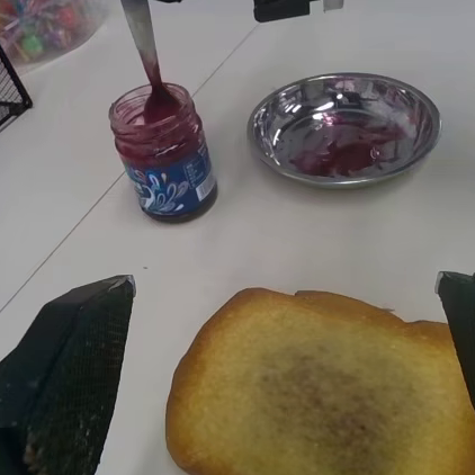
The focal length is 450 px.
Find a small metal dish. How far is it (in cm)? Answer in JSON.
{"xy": [343, 127], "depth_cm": 35.5}
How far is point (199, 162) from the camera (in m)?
0.292
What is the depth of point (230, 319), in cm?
23.6
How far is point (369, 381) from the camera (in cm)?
20.3
